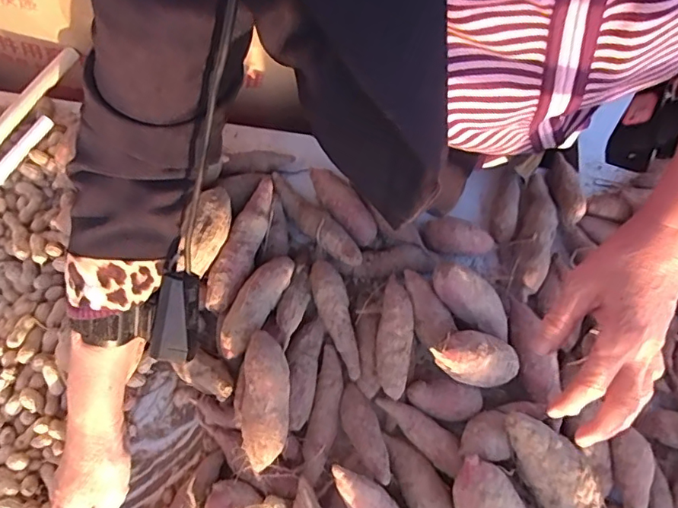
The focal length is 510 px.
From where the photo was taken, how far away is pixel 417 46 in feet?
0.832

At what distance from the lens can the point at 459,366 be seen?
1.559 ft

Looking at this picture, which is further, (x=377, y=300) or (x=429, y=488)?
(x=377, y=300)

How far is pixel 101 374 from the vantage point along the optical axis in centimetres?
38.4

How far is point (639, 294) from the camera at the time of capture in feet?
1.179

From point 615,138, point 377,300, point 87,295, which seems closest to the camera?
point 87,295

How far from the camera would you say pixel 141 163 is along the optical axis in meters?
0.342

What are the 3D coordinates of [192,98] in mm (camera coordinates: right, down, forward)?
(-90, -95, 309)

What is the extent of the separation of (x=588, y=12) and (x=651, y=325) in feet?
0.672

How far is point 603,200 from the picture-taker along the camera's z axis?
0.621m

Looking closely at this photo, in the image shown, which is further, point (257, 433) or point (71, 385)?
point (257, 433)

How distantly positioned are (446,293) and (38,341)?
0.420 m

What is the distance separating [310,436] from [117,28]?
0.392 m

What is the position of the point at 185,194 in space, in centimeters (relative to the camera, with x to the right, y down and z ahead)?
(-11.9, -4.6, 38.8)

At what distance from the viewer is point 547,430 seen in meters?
0.481

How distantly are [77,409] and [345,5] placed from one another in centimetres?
34.6

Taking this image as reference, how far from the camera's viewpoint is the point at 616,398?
37.3 cm

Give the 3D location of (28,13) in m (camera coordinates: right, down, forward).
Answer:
(-0.370, -0.288, 0.585)

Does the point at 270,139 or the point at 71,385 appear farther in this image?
the point at 270,139

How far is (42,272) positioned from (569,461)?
1.823 feet

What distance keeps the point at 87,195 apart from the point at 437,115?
0.244m

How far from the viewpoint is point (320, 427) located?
50.3cm

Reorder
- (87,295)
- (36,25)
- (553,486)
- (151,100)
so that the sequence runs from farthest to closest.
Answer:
1. (36,25)
2. (553,486)
3. (87,295)
4. (151,100)
